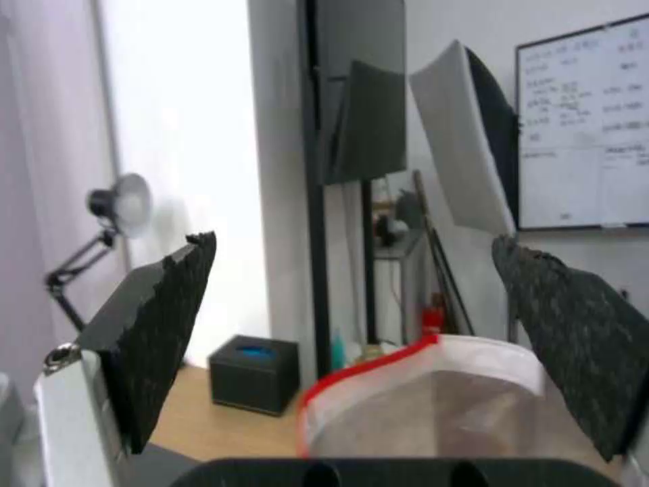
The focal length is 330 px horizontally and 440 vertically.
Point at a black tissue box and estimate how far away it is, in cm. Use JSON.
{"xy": [253, 370], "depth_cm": 77.8}
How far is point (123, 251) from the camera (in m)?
1.082
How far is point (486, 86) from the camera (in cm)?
151.0
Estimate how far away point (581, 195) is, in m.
2.331
